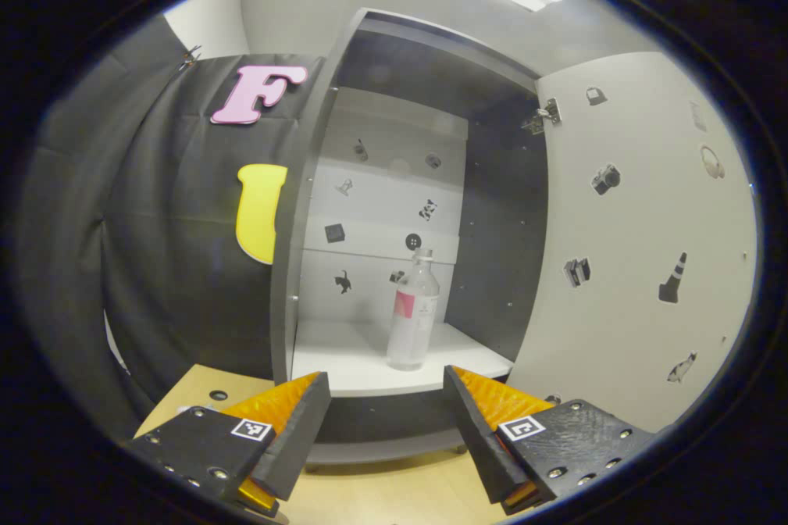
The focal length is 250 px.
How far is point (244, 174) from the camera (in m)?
0.620
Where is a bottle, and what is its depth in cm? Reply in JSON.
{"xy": [416, 297], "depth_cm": 33.6}
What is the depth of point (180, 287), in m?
0.561
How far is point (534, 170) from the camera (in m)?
0.381
